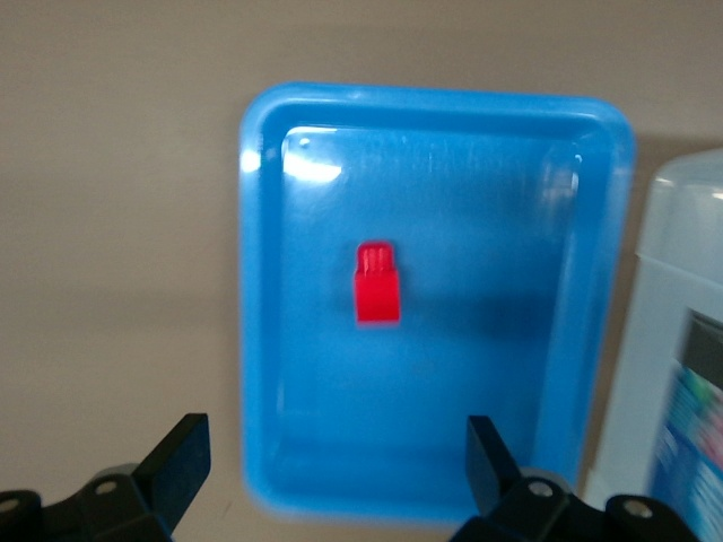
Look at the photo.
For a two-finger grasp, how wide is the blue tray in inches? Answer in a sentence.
It's about 10.5 inches across.
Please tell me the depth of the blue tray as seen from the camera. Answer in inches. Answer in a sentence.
The camera is 13.0 inches from the blue tray.
